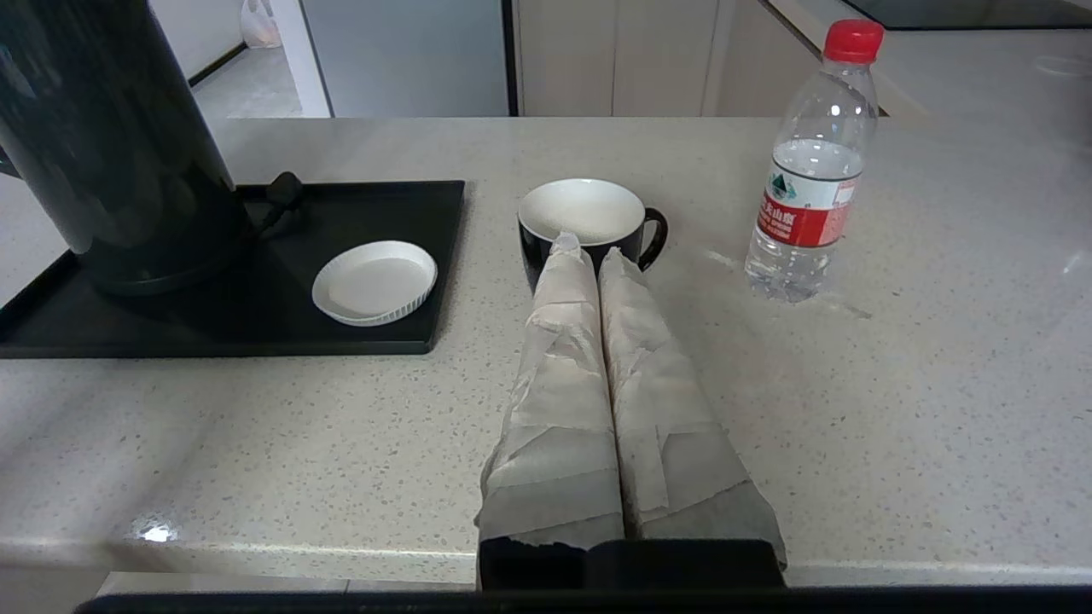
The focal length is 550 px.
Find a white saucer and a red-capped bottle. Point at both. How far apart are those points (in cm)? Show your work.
White saucer: pixel (374, 282), depth ≈ 47.4 cm
Red-capped bottle: pixel (805, 161), depth ≈ 38.2 cm
Gap in the image plane ≈ 33.9 cm
Depth gap = 47.4 - 38.2 = 9.2 cm
Total distance = √(gap in the image plane² + depth gap²) = √(33.9² + 9.2²) = 35.1 cm
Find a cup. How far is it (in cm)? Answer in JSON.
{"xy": [589, 218], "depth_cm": 45.3}
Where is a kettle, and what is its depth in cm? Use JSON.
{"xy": [110, 145], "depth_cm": 40.3}
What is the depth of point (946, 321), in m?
0.432
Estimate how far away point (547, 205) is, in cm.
44.6
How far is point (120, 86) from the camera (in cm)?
39.6
